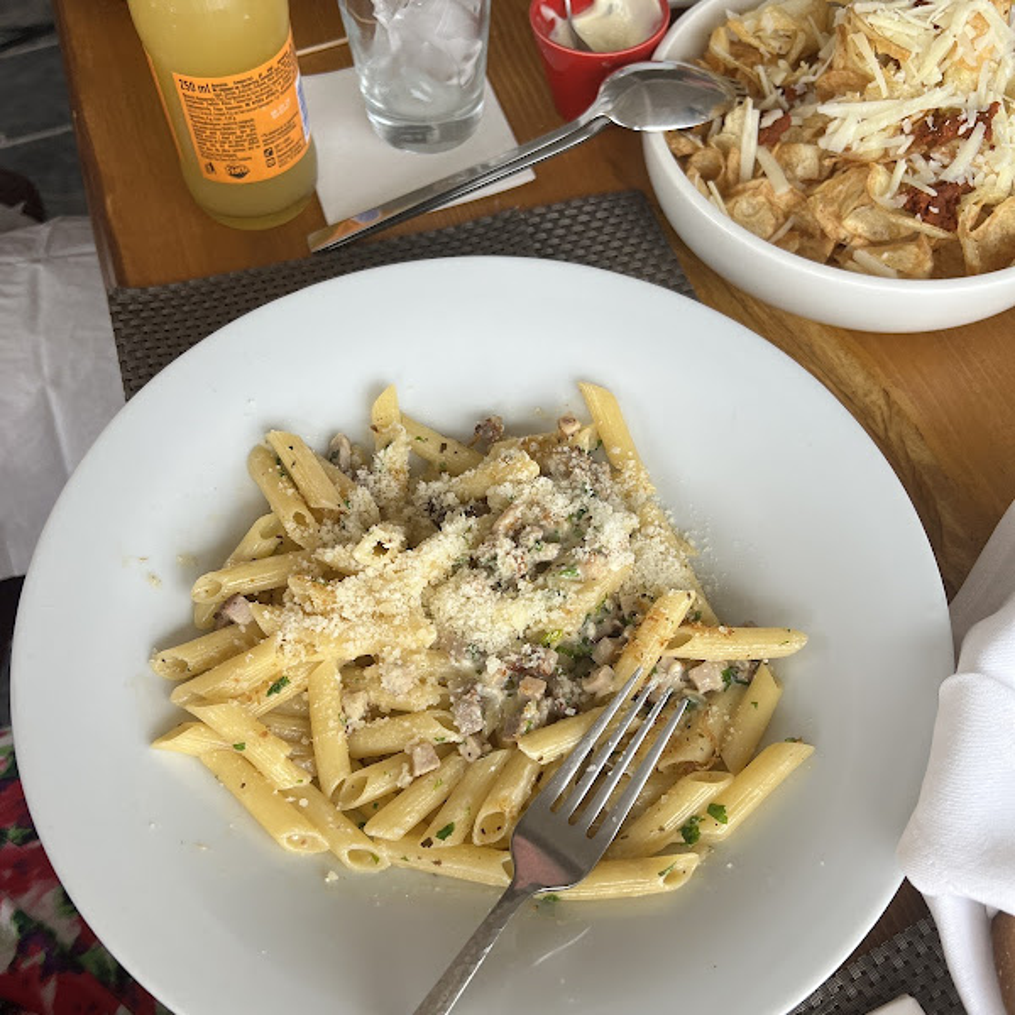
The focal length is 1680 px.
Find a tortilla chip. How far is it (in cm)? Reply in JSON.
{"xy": [875, 225], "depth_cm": 62.8}
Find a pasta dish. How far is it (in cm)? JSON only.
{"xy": [467, 648], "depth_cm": 57.0}
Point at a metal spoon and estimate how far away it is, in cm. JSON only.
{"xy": [613, 105], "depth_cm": 66.7}
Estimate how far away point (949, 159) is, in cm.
63.2
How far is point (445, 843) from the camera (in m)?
0.544
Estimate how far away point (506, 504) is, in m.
0.582
